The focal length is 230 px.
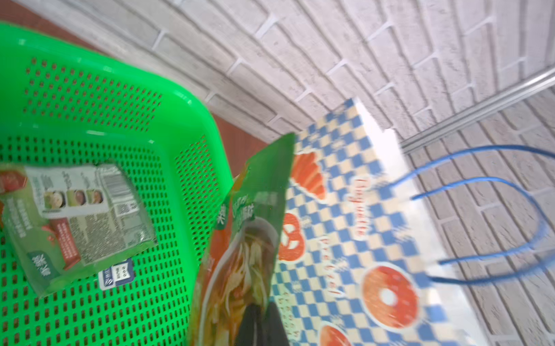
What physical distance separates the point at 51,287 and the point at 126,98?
201 millimetres

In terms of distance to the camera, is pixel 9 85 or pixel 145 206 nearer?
pixel 9 85

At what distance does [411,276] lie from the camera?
7.15 inches

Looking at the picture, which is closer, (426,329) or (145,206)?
(426,329)

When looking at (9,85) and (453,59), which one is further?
(453,59)

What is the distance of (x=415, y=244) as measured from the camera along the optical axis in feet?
0.603

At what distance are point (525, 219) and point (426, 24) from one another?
1.601ft

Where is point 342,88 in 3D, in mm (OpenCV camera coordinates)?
(152, -186, 556)

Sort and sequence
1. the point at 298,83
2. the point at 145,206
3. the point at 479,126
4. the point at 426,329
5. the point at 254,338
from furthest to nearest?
the point at 479,126, the point at 298,83, the point at 145,206, the point at 426,329, the point at 254,338

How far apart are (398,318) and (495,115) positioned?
743mm

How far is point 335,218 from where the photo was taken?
0.222 meters

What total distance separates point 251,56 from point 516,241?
0.726 m

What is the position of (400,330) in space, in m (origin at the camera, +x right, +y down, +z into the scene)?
(0.094, 0.113, 0.179)

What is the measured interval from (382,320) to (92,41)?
0.530 m

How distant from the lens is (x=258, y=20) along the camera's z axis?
1.335 ft

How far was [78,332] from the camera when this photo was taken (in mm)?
207

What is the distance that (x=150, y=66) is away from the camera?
428 millimetres

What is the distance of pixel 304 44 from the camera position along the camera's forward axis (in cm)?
46.2

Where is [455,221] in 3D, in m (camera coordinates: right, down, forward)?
(0.485, 0.126, 0.659)

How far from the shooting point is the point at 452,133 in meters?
0.724

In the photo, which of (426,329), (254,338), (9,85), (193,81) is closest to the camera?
(254,338)

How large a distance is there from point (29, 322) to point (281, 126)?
55.4cm

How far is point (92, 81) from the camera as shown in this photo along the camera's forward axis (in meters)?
0.239
